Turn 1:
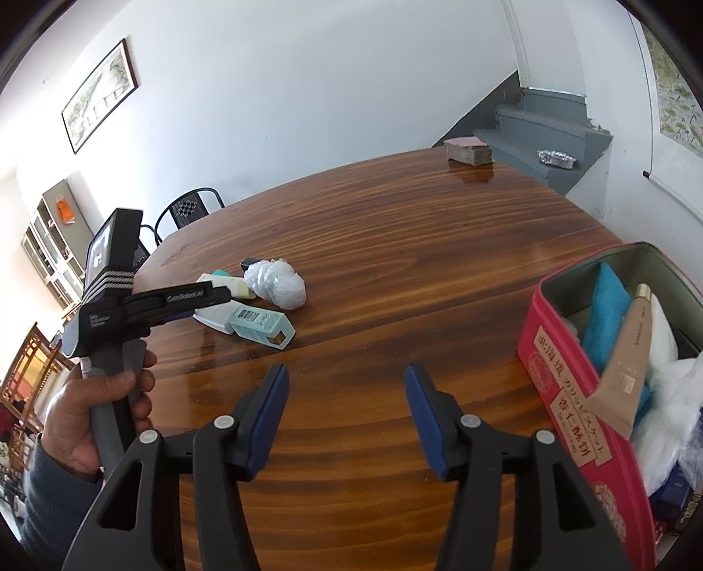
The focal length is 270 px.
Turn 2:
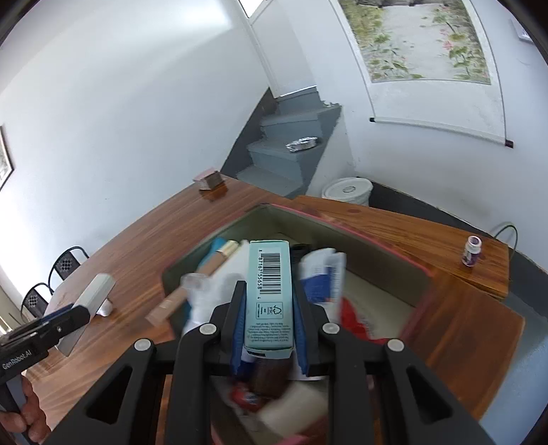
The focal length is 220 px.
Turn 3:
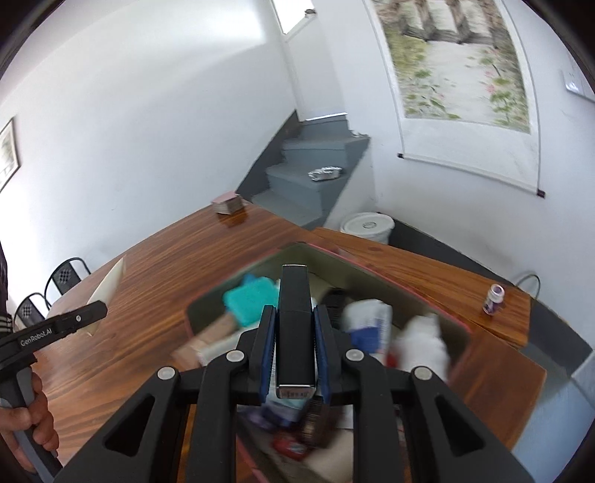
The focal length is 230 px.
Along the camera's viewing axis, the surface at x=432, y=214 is 106 centimetres out.
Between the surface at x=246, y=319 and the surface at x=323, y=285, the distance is 15 centimetres.
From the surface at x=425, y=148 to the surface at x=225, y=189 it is 160 centimetres.
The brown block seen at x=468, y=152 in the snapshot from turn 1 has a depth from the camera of 46 centimetres.
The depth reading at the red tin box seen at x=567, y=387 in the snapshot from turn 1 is 11 centimetres.
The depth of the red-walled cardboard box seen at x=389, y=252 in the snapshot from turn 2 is 16 centimetres.
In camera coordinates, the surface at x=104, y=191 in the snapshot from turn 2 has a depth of 155 centimetres.
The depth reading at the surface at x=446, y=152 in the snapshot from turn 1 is 58 centimetres.
